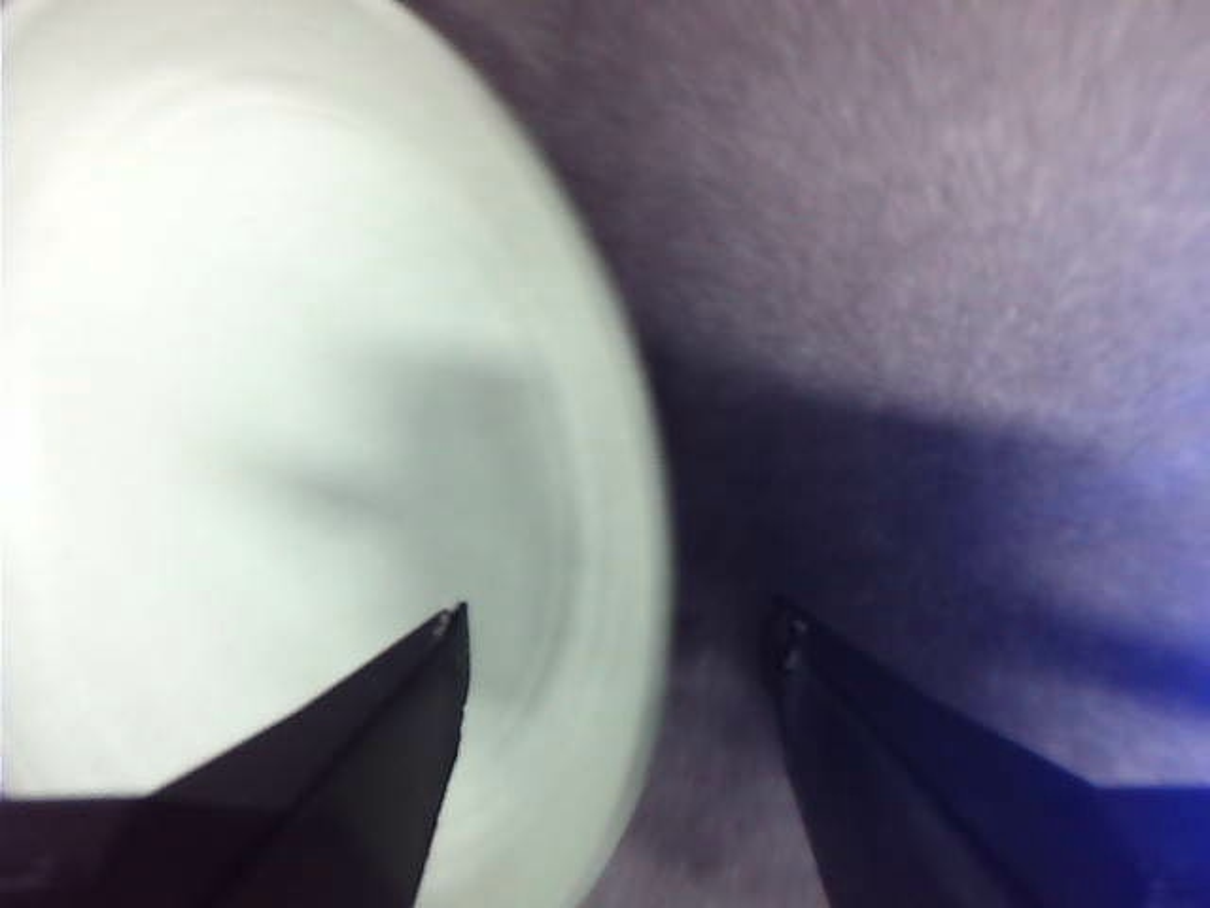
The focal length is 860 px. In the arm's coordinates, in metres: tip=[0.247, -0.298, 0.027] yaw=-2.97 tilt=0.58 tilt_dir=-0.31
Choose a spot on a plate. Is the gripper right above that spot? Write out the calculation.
Plate: pixel (326, 383)
Going straight down, the gripper lands at: (648, 613)
Gap right in the picture ~ -0.067 m
Gap up in the picture ~ 0.038 m
Picture right, in the arm's axes = (cos(yaw), sin(yaw)) = (cos(-2.97), sin(-2.97)) = (-0.985, -0.171)
Picture up, in the arm's axes = (-sin(yaw), cos(yaw)) = (0.171, -0.985)
Move = gap right * picture right + gap up * picture up = -0.067 * (-0.985, -0.171) + 0.038 * (0.171, -0.985) = (0.072, -0.026) m
Goal = tip + move = (0.247, -0.298) + (0.072, -0.026) = (0.319, -0.324) m
Length of the move = sqrt(0.072**2 + (-0.026)**2) = 0.077 m
Lined up (within 0.02 m)? 0.077 >= 0.02, so no
